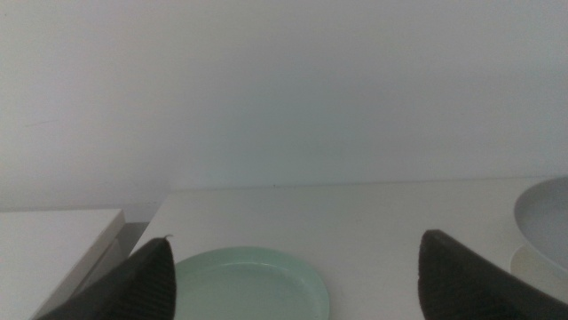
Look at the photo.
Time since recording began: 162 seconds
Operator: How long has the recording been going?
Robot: 162 seconds
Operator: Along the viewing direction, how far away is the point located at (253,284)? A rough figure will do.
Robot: 423 mm
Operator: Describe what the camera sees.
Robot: A pale, mostly bare table stands against a plain light wall, with a round, light green plate-like item on it. A grey, rounded object is partly in view at the right edge, and there is a white surface or box at the left. Two dark, blurry gripper fingers show at the bottom.
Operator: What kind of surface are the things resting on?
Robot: A plain, pale tabletop
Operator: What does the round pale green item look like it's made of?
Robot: Probably plastic
